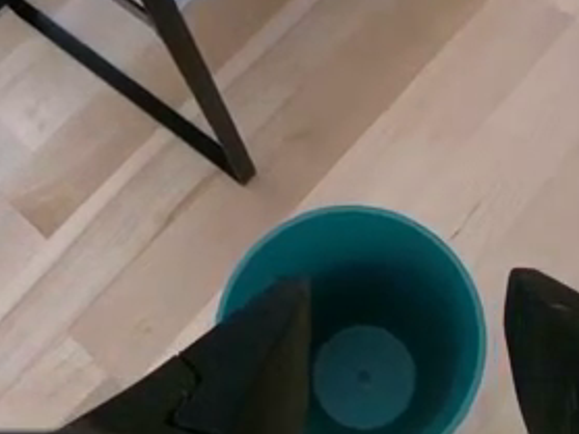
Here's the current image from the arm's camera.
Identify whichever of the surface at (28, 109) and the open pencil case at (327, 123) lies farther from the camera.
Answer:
Not found
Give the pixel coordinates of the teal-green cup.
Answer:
(353, 339)
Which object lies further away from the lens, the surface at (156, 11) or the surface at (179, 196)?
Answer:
The surface at (179, 196)
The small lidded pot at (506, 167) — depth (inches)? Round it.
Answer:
Not found
